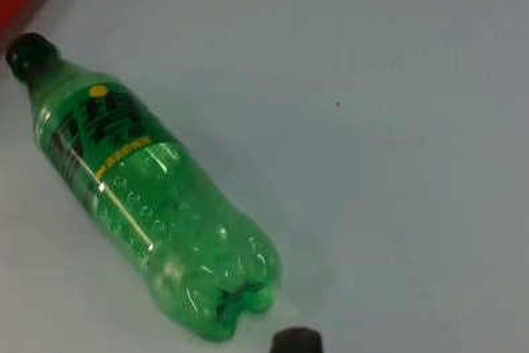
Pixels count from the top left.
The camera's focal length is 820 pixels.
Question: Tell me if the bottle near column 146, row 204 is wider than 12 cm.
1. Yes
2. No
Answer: 2.

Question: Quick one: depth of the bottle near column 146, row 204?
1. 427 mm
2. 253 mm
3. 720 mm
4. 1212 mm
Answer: 1.

